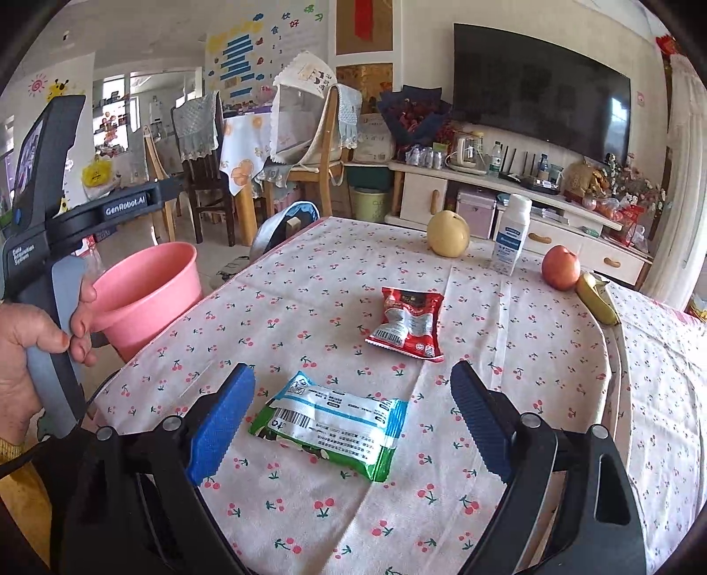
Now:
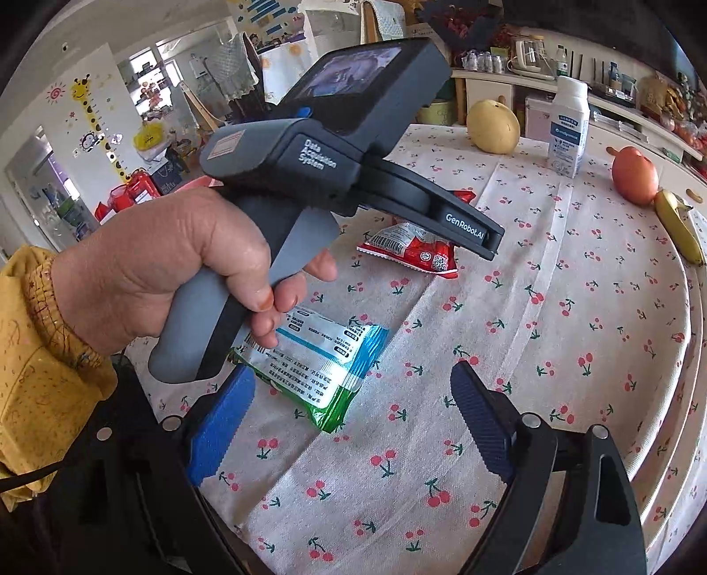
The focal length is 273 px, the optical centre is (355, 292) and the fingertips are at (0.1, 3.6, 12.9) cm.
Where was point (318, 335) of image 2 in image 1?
[358, 409]
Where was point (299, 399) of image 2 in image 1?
[352, 461]
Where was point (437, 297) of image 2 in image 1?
[429, 376]
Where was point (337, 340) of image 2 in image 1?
[375, 412]
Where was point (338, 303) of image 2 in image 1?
[353, 384]
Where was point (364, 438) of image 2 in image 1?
[406, 481]
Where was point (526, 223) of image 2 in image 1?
[481, 317]
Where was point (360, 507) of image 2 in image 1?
[418, 531]
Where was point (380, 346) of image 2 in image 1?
[402, 413]
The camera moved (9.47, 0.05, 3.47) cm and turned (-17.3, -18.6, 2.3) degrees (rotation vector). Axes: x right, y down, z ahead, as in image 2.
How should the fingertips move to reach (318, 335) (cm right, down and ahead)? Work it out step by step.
Same point in image 1: (358, 409)
Lens distortion: small
Corrected for the turn = (358, 409) rotated by (17.3, 18.6, -2.3) degrees = (450, 322)
Disparity in x = 450 - 318 = 132 px
Pixels from centre = 450 - 355 = 95 px
Depth = (focal length * move right - pixels from centre * move ahead) / disparity = (273 * 9.47 - 95 * 3.47) / 132 = (2585.31 - 329.65) / 132 = 2255.66 / 132 = 17.1 cm
Right of the camera = (x - centre x) * depth / focal length = (318 - 355) * 17.1 / 273 = -2.3 cm
Down from the camera = (y - centre y) * depth / focal length = (335 - 292) * 17.1 / 273 = 2.7 cm
From the fingertips = (right, down, depth) - fingertips = (-2.3, 2.7, 17.1) - (0.1, 3.6, 12.9) = (-2.4, -0.9, 4.2) cm
Would the fingertips close on that exact spot? no
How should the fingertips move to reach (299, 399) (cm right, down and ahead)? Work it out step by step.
Same point in image 1: (352, 461)
Lens distortion: large, but it has little effect on this depth
Corrected for the turn = (352, 461) rotated by (17.3, 18.6, -2.3) degrees = (444, 366)
Disparity in x = 444 - 299 = 145 px
Pixels from centre = 444 - 355 = 89 px
Depth = (focal length * move right - pixels from centre * move ahead) / disparity = (273 * 9.47 - 89 * 3.47) / 145 = (2585.31 - 308.83) / 145 = 2276.48 / 145 = 15.7 cm
Right of the camera ~ -3.5 cm
Down from the camera ~ 6.6 cm
From the fingertips = (right, down, depth) - fingertips = (-3.5, 6.6, 15.7) - (0.1, 3.6, 12.9) = (-3.6, 3.0, 2.8) cm
Would the fingertips close on that exact spot? no
